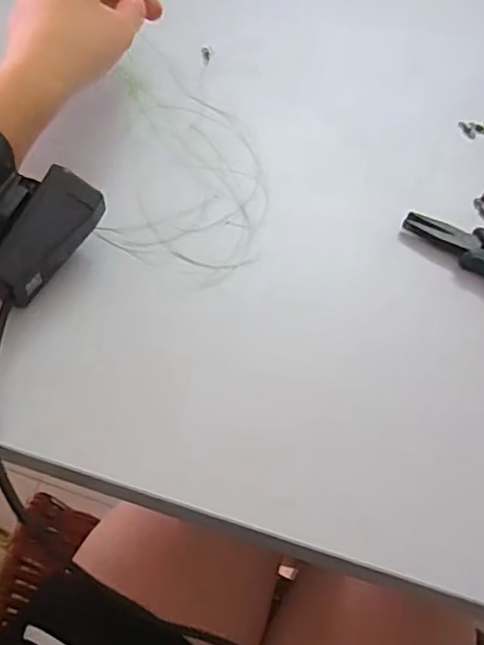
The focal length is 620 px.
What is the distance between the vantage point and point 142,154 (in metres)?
0.38

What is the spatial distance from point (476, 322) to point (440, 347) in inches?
0.88

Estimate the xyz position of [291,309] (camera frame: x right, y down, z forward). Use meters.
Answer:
(0.026, -0.007, 0.350)

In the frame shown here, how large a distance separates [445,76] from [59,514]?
488 millimetres

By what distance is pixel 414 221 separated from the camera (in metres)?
0.36

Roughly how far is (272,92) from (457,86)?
0.12m

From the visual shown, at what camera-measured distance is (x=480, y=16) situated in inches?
19.41

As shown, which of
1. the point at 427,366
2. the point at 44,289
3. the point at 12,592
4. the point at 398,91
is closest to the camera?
the point at 44,289

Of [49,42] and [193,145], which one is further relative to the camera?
[193,145]

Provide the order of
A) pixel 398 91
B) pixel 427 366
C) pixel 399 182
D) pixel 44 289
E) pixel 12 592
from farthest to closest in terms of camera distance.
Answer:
pixel 12 592, pixel 398 91, pixel 399 182, pixel 427 366, pixel 44 289

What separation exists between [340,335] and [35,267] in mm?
169

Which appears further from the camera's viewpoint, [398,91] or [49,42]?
[398,91]

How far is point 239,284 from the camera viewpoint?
1.117 feet

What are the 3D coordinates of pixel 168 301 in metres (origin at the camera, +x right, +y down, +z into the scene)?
(-0.041, -0.011, 0.330)

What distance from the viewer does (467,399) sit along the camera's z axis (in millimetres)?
342

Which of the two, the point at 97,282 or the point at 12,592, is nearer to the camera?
the point at 97,282

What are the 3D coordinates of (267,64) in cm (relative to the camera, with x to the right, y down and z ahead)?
(1.6, -17.8, 43.2)

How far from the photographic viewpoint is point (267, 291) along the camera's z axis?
34.6 centimetres

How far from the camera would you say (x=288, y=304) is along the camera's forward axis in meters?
0.35

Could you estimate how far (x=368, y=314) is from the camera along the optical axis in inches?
13.91

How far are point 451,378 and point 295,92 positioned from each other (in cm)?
21.1

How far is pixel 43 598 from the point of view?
0.48m

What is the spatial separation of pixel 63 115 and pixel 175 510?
0.25m
